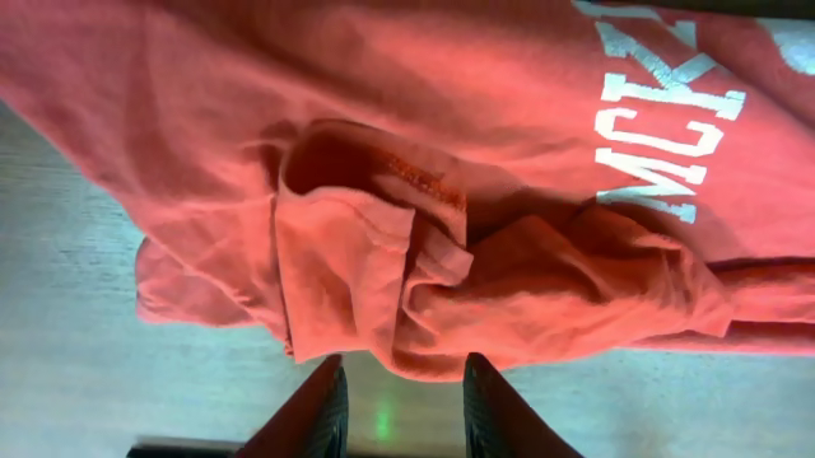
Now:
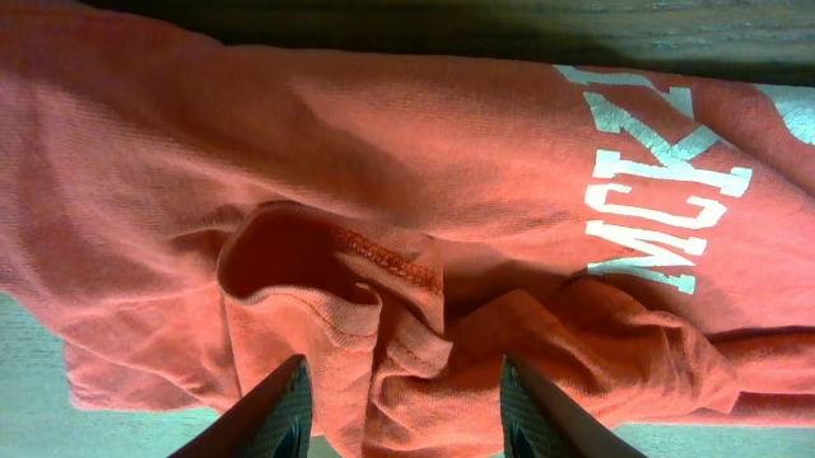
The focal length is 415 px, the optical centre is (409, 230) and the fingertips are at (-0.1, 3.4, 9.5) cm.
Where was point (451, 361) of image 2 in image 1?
[471, 274]
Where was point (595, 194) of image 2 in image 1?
[604, 120]
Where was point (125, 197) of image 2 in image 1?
[207, 109]
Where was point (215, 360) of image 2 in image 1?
[264, 277]
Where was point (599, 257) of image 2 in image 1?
[607, 185]
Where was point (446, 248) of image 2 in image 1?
[469, 172]
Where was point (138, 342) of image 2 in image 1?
[203, 251]
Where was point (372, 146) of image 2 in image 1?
[410, 70]
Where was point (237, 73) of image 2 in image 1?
[297, 2]
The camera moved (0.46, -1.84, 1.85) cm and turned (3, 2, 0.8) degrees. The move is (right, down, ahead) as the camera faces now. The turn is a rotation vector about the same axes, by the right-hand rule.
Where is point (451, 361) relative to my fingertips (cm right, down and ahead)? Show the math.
Same point in image 1: (471, 274)
Lens distortion: small
Without the rotation = (471, 274) rotated by (-3, -2, -0.8) degrees = (457, 295)
Shift in y = 295 - 361 = -66 px
Pixels from centre = 295 - 230 = 65 px
Depth = (focal length · move down - pixels from centre · move ahead) / shift = (415 · (-1.84) - 65 · 1.85) / (-66) = (-763.6 - 120.25) / (-66) = -883.85 / (-66) = 13.4 cm
Right of the camera = (x - centre x) · depth / focal length = (451 - 409) · 13.4 / 415 = 1.4 cm
Down from the camera = (y - centre y) · depth / focal length = (361 - 230) · 13.4 / 415 = 4.2 cm
From the fingertips = (right, down, depth) - fingertips = (1.4, 4.2, 13.4) - (-0.1, 3.4, 9.5) = (1.5, 0.8, 3.9) cm
Between the fingers? no
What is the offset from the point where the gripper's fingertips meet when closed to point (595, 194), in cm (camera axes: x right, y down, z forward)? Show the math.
Same point in image 1: (604, 120)
Lens distortion: small
Without the rotation = (604, 120) rotated by (-3, -2, -0.8) degrees = (583, 142)
Shift in y = 142 - 194 = -52 px
Pixels from centre = 142 - 230 = -88 px
Depth = (focal length · move down - pixels from centre · move ahead) / shift = (415 · (-1.84) - (-88) · 1.85) / (-52) = (-763.6 - (-162.8)) / (-52) = -600.8 / (-52) = 11.6 cm
Right of the camera = (x - centre x) · depth / focal length = (595 - 409) · 11.6 / 415 = 5.2 cm
Down from the camera = (y - centre y) · depth / focal length = (194 - 230) · 11.6 / 415 = -1.0 cm
From the fingertips = (right, down, depth) - fingertips = (5.2, -1.0, 11.6) - (-0.1, 3.4, 9.5) = (5.3, -4.4, 2.1) cm
Between the fingers? no
